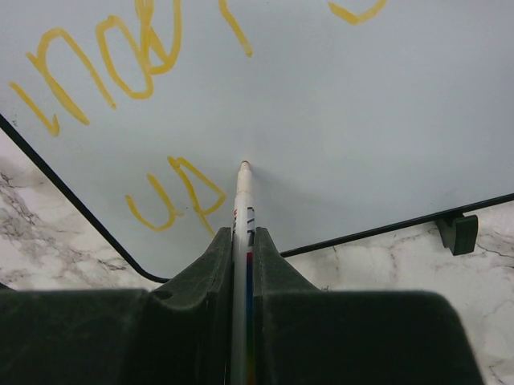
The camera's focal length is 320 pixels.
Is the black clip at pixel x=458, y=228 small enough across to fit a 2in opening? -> Yes
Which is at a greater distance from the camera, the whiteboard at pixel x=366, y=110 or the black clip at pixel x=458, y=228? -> The black clip
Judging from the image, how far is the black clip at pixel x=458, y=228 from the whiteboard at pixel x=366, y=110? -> Around 9.6cm
